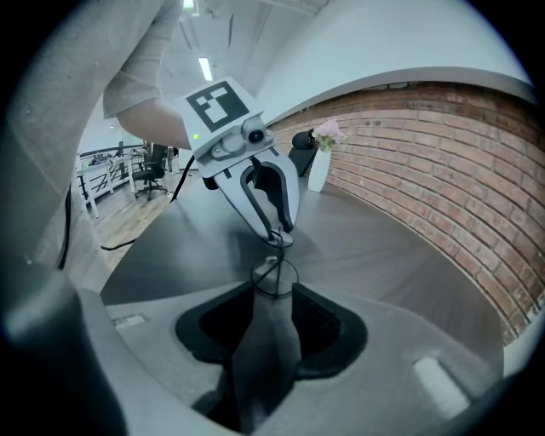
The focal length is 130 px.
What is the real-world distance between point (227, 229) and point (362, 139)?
0.90m

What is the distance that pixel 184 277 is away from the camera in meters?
0.12

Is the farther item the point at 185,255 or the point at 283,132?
the point at 283,132

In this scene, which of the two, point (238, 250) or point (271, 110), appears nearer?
point (238, 250)

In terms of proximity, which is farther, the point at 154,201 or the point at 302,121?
the point at 154,201

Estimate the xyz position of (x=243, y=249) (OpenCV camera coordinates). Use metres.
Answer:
(-0.043, 0.045, 0.174)

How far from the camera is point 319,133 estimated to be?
1.389 ft

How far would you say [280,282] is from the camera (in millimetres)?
139

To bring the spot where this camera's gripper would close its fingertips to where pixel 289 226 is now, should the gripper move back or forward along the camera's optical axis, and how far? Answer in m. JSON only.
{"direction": "forward", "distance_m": 0.052}

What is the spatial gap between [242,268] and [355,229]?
0.29m

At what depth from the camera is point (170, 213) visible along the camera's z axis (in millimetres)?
214

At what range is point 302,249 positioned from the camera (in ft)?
0.65

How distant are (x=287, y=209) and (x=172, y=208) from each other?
0.24 metres

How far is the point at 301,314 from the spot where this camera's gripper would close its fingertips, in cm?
4.2

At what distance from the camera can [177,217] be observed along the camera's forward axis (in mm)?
207

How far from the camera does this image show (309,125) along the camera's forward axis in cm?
112.3

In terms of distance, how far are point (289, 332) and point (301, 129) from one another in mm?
1645

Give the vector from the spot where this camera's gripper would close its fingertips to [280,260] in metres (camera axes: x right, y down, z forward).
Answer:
(0.016, 0.005, 0.062)

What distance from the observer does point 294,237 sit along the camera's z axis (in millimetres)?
224

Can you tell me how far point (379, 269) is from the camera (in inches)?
6.87

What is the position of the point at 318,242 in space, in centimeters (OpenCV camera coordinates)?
(8.0, 4.5, 22.2)

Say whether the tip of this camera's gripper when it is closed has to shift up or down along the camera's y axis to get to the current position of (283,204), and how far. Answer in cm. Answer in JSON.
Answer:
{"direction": "up", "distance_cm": 6.9}

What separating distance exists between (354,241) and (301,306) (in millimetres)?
220

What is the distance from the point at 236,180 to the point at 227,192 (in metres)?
0.02

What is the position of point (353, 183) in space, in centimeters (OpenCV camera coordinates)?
(50.4, -21.2, 71.8)

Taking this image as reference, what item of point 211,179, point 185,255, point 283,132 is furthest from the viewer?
point 283,132

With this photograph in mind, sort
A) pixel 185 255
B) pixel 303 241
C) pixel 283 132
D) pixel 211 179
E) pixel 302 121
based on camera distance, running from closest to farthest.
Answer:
pixel 185 255, pixel 211 179, pixel 303 241, pixel 302 121, pixel 283 132
